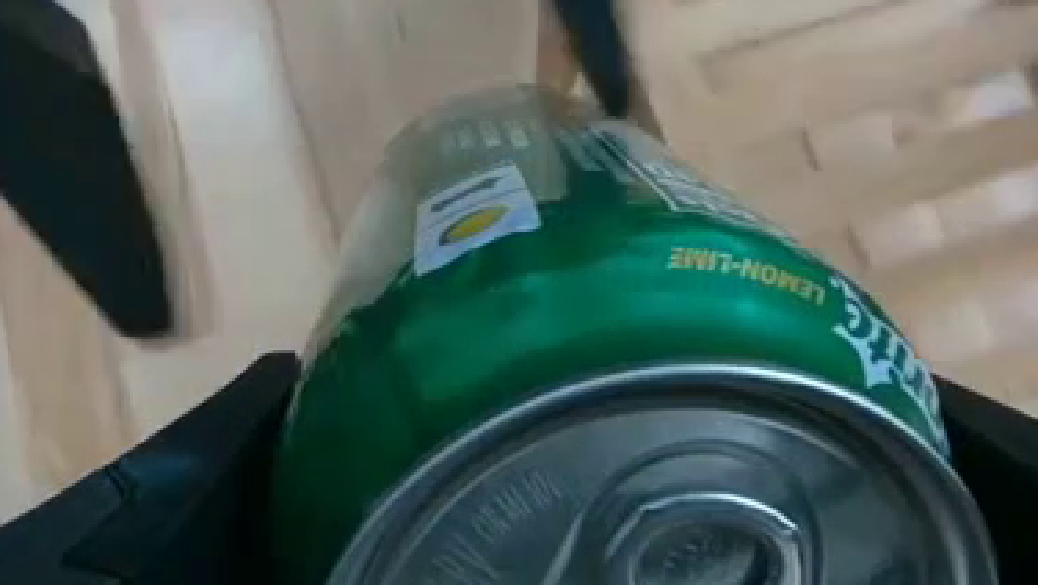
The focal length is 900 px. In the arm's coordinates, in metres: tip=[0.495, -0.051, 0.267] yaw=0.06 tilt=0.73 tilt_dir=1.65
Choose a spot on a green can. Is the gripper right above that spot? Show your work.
Green can: pixel (619, 398)
Going straight down, the gripper lands at: (620, 403)
Offset right in the image ≈ -0.004 m
Offset up in the image ≈ -0.009 m
Image right, in the arm's axes = (cos(yaw), sin(yaw)) = (cos(0.06), sin(0.06)) = (0.998, 0.060)
Image up, in the arm's axes = (-sin(yaw), cos(yaw)) = (-0.060, 0.998)
Move = offset right × image right + offset up × image up = -0.004 × (0.998, 0.060) + (-0.009) × (-0.060, 0.998) = (-0.003, -0.009) m
Goal = tip + move = (0.495, -0.051) + (-0.003, -0.009) = (0.492, -0.060) m
Length of the move = √((-0.003)² + (-0.009)²) = 0.009 m
Lined up (within 0.02 m)? 0.009 < 0.02, so yes
